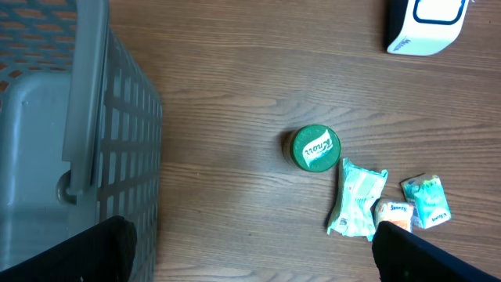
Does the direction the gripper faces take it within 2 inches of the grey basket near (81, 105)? No
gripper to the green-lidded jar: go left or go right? Pretty sure it's right.
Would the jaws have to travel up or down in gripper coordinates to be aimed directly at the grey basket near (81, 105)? It's up in the gripper's frame.
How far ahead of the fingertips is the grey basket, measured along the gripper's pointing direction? Close to 2.8 inches.
